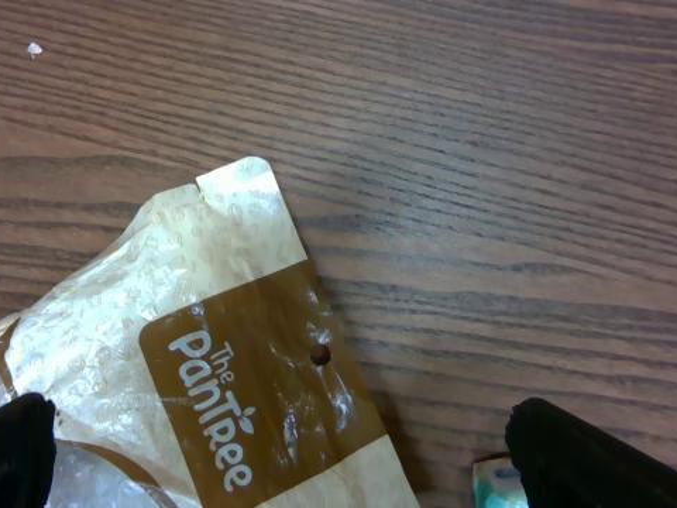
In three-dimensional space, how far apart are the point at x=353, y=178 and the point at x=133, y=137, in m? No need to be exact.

0.09

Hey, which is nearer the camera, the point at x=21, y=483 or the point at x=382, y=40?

point at x=21, y=483

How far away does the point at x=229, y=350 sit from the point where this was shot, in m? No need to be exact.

0.15

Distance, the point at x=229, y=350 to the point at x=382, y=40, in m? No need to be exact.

0.13

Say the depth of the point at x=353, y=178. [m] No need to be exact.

0.18

